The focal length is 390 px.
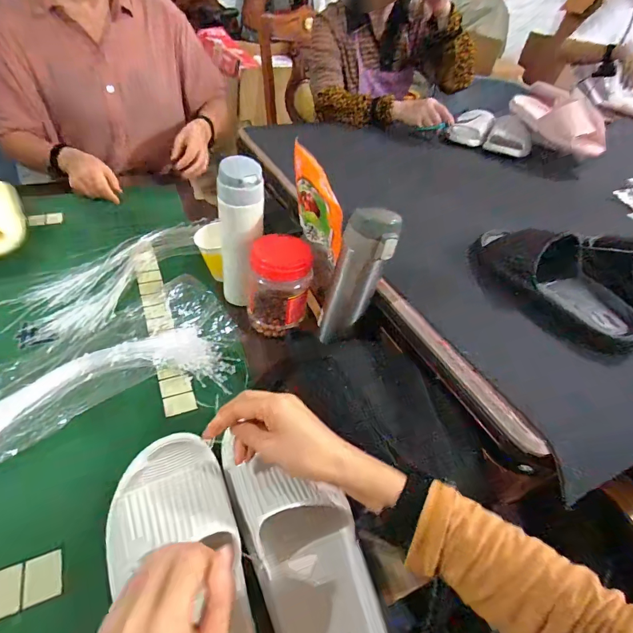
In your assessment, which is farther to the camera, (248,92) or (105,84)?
(248,92)

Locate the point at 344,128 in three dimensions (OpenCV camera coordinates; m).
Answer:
(0.079, -0.525, 1.089)

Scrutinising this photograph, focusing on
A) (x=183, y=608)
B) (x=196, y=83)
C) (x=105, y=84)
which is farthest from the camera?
(x=196, y=83)

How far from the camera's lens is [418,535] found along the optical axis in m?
0.317

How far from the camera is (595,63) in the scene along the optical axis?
124.8 cm

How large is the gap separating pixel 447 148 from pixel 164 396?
902mm

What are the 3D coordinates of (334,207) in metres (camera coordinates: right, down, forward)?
(0.023, -0.143, 0.509)

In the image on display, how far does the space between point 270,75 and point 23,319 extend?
1225 millimetres

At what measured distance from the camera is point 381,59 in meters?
1.182

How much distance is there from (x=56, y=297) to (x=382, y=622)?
609 millimetres

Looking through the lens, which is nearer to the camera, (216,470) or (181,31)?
(216,470)

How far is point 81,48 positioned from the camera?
2.642 feet

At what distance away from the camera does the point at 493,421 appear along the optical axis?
0.418m

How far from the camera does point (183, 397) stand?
508mm

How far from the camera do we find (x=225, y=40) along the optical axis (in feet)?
6.715

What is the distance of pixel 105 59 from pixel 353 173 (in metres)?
0.654

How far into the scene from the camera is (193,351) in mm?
527

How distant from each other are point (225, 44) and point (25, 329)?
2056 millimetres

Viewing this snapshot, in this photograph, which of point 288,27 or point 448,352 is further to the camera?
point 288,27

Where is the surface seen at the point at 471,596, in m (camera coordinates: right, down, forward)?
(0.122, 0.221, 0.307)

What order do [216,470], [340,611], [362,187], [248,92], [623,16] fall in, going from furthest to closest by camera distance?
[248,92], [623,16], [362,187], [216,470], [340,611]

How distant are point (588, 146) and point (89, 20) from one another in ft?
3.647

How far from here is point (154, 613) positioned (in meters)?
0.246
